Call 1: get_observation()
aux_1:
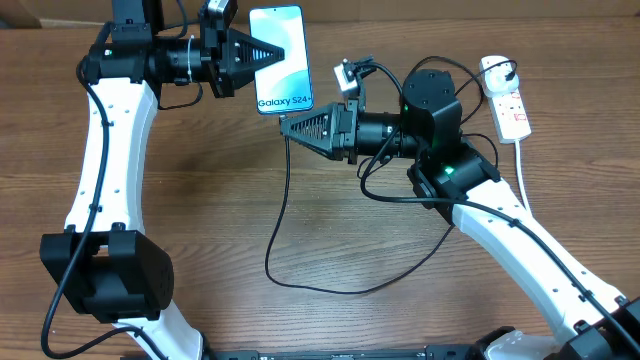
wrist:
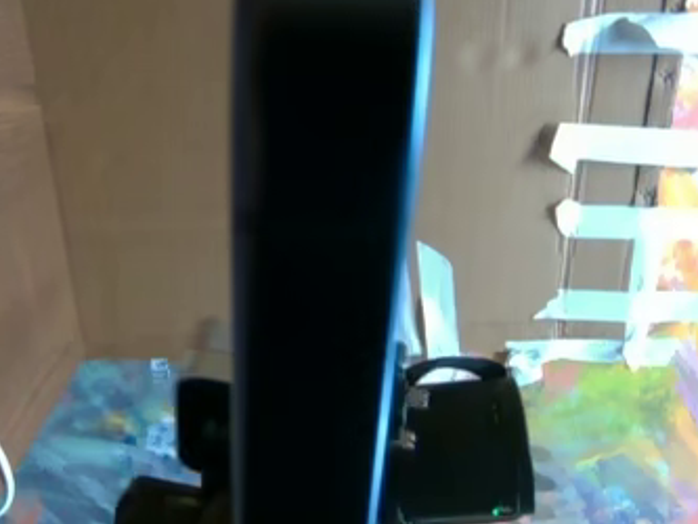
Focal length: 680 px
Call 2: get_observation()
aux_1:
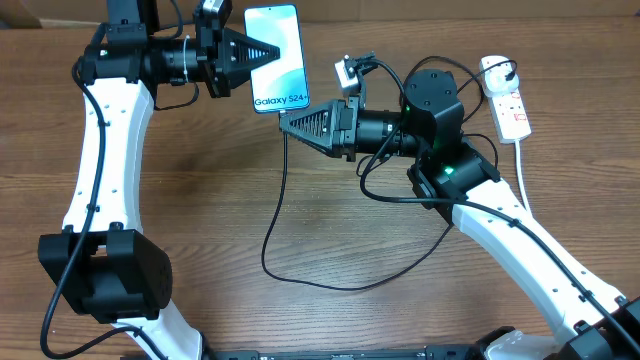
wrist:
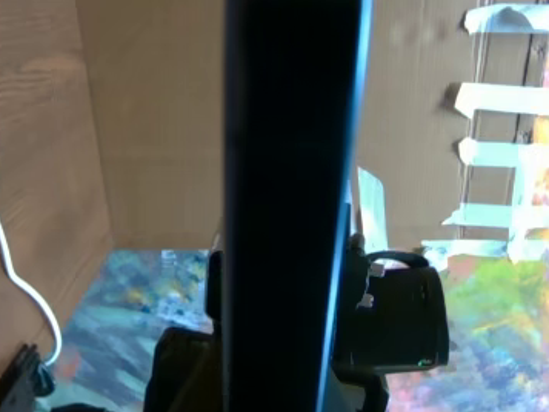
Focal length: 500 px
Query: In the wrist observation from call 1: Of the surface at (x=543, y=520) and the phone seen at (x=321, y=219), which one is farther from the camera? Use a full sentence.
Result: For the phone seen at (x=321, y=219) versus the surface at (x=543, y=520), the deeper object is the surface at (x=543, y=520).
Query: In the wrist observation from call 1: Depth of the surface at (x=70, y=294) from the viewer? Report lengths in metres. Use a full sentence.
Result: Looking through the camera, the surface at (x=70, y=294) is about 0.98 m away.
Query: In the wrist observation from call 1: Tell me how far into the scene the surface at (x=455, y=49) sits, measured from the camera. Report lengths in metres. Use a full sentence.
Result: The surface at (x=455, y=49) appears at a camera distance of 0.94 m.
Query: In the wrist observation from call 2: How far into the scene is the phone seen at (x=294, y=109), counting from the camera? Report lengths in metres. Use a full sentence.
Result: The distance from the camera to the phone seen at (x=294, y=109) is 0.04 m.
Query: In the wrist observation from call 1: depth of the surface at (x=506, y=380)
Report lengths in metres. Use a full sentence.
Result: As far as I can tell, the surface at (x=506, y=380) is 0.28 m from the camera.
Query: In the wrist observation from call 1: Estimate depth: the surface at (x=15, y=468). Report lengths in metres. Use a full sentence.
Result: The distance between the lens and the surface at (x=15, y=468) is 0.77 m.
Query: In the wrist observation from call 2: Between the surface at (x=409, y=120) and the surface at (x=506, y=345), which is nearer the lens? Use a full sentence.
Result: Between the surface at (x=506, y=345) and the surface at (x=409, y=120), the one closer to the camera is the surface at (x=409, y=120).
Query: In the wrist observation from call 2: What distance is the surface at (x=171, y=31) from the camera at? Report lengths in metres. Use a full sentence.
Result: The surface at (x=171, y=31) has a depth from the camera of 0.91 m.
